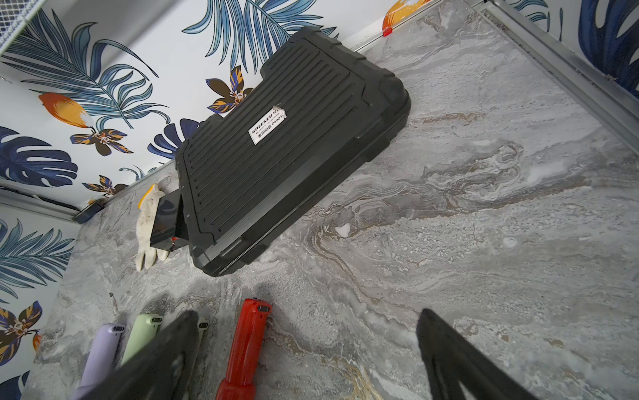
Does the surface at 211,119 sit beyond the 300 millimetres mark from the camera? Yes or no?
Yes.

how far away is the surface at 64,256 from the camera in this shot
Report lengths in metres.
0.692 metres.

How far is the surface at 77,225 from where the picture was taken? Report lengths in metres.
0.747 metres.

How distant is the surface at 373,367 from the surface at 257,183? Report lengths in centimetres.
24.8 centimetres.

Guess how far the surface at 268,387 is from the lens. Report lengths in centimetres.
27.8 centimetres.

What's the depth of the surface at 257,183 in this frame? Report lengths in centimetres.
31.5 centimetres.

